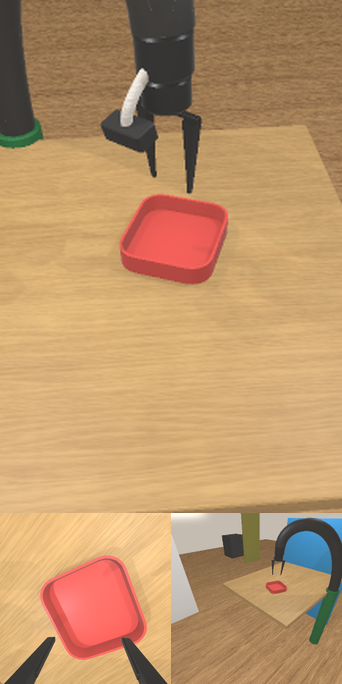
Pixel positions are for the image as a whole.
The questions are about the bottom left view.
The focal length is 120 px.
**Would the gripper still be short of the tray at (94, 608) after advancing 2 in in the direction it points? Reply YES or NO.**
YES.

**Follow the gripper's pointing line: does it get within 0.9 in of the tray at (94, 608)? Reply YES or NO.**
YES.

